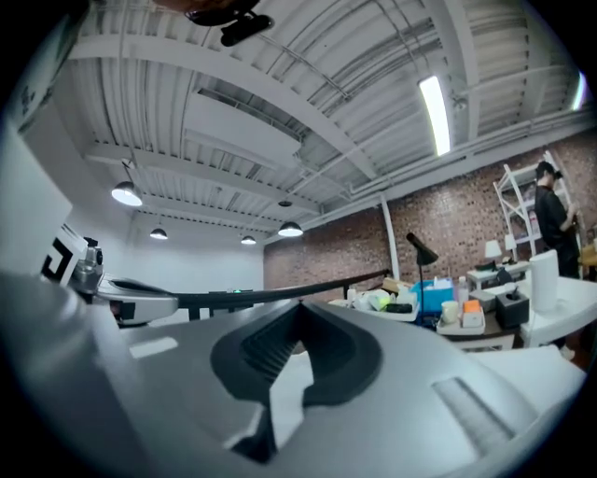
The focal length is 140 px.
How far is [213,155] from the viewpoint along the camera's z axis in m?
2.045

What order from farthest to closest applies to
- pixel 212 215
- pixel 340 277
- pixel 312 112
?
pixel 212 215 → pixel 340 277 → pixel 312 112

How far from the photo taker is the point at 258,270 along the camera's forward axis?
245.20 inches

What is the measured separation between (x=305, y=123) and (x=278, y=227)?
4174 millimetres

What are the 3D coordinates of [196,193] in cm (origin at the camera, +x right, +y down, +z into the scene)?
(-269.4, -101.1, 308.3)

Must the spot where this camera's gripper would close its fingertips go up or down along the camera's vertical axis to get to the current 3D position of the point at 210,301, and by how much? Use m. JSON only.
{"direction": "down", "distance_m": 0.313}

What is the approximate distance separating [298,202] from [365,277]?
2.450m

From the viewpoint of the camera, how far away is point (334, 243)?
3.608 m

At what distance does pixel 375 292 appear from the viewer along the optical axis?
0.726 m

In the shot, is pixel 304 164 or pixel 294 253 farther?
pixel 294 253

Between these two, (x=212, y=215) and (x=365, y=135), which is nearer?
(x=365, y=135)

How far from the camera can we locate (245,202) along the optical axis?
378.7 cm

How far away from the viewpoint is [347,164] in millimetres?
2460

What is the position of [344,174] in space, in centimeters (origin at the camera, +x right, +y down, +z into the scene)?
(91.7, -121.8, 272.4)

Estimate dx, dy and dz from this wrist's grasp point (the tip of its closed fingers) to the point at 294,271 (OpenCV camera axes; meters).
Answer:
(-0.204, 1.263, 4.600)

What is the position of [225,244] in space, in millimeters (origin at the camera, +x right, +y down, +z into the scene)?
(-3169, 479, 5500)

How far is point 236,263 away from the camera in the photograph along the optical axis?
18.454 ft

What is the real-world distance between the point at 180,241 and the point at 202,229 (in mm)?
995

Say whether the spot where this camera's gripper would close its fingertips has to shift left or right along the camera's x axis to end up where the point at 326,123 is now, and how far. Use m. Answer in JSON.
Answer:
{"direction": "right", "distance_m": 0.332}

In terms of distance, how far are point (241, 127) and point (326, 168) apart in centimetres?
128.8

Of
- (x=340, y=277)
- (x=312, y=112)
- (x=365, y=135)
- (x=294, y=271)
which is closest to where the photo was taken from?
(x=312, y=112)

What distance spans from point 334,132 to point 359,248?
2.386 metres

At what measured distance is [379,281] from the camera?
254.5 centimetres

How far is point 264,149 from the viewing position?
5.564ft

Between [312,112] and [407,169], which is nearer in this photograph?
[312,112]

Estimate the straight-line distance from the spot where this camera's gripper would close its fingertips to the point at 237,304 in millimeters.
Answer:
817

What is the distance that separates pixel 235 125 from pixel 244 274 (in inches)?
223.37
